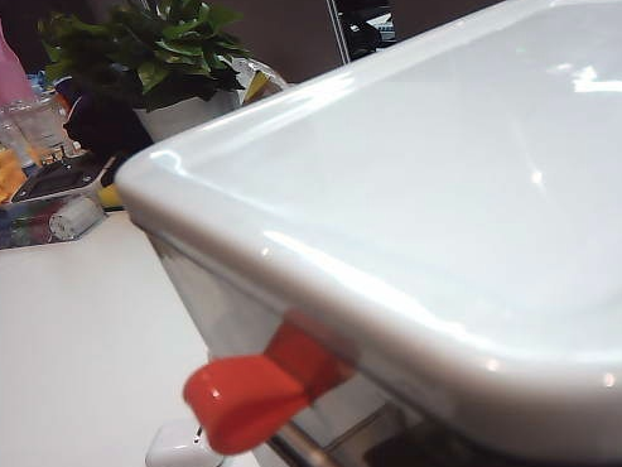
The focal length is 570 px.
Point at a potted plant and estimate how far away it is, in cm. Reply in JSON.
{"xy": [159, 59], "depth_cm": 75.3}
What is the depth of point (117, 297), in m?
0.645
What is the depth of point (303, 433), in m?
0.107
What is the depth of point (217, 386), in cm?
9.0
